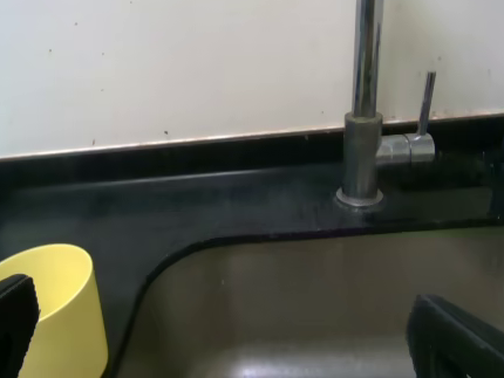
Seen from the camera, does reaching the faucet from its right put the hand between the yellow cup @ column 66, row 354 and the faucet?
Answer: No.
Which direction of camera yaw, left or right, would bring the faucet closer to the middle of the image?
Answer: Right.
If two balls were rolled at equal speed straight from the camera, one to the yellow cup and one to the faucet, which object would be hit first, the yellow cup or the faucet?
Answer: The yellow cup.
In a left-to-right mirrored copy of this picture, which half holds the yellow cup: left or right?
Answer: Right.
